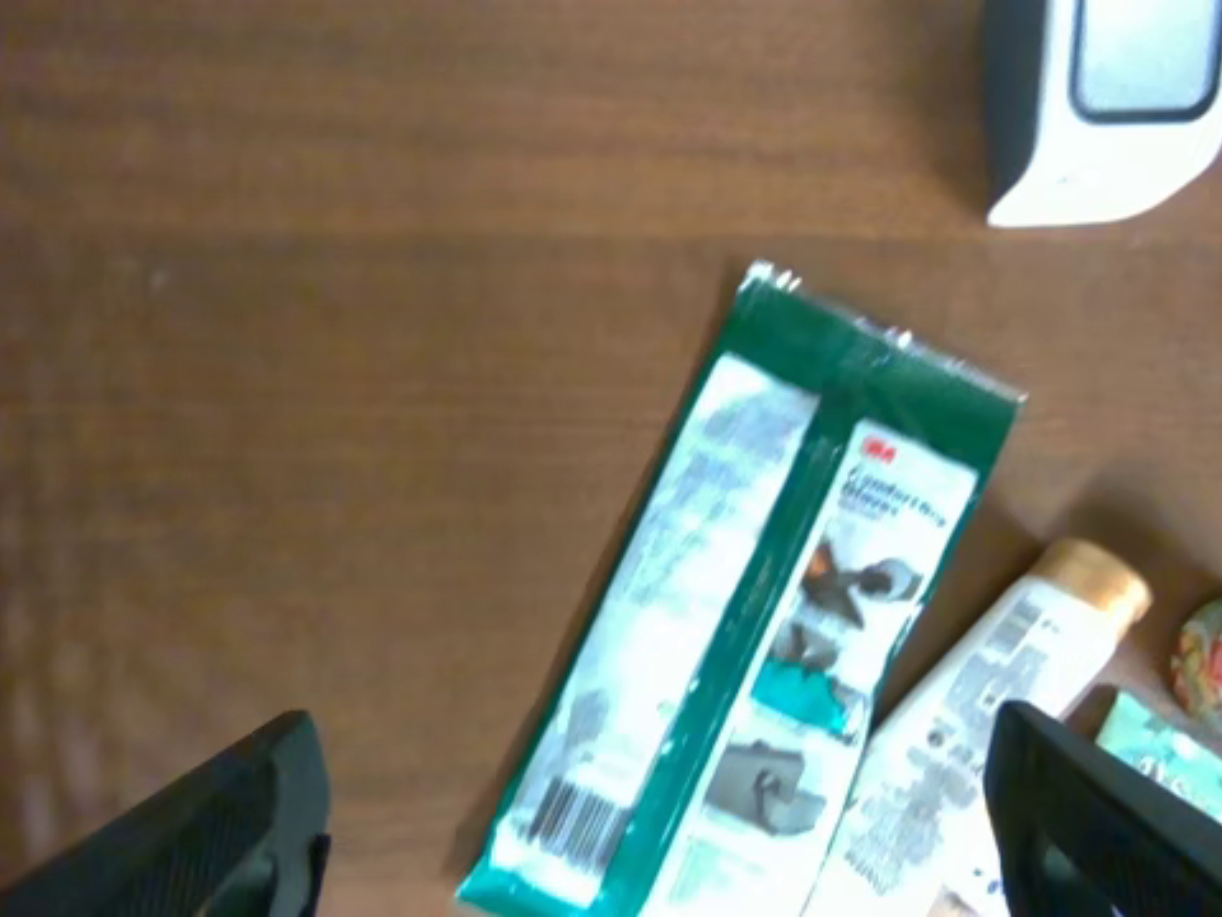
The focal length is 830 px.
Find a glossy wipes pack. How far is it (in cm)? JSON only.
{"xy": [673, 803], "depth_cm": 35.0}
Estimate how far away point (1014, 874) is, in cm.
8.9
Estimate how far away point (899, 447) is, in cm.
37.5
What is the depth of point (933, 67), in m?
0.416
